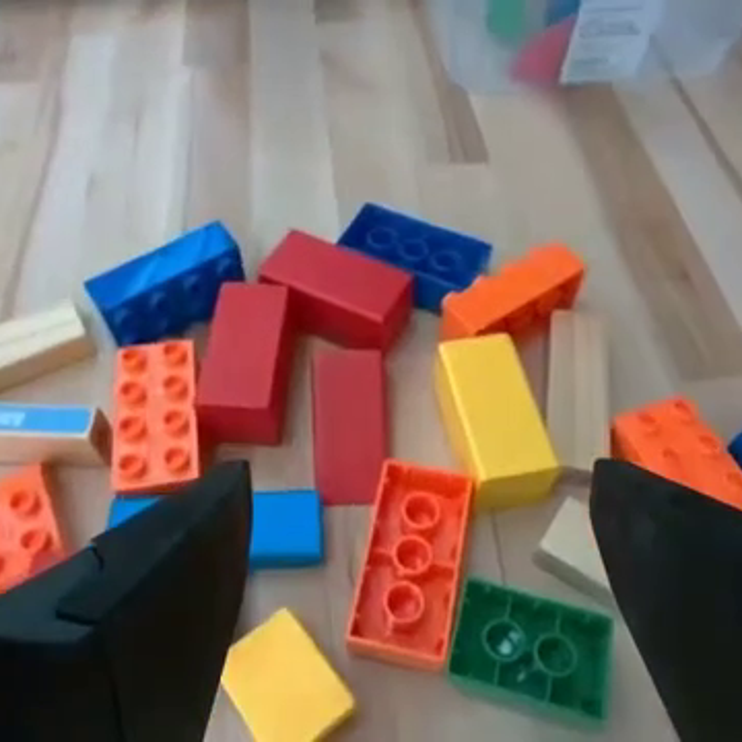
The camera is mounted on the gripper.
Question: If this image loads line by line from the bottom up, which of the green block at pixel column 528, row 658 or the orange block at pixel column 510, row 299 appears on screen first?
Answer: the green block

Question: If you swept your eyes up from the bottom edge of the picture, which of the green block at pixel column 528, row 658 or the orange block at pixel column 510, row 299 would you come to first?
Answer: the green block

